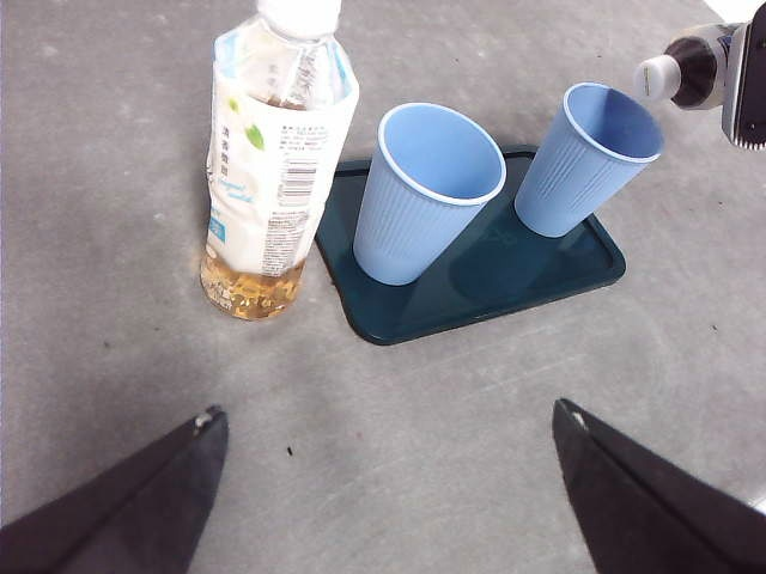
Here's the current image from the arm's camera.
[INFO] end effector move to the cups (L/R, U/D, F/B) (m): right: 0.02; up: 0.02; forward: 0.20
[INFO] left or right from the fingertips to the tray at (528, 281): right
[INFO] the tray depth along approach from the jaw tips (m): 0.31
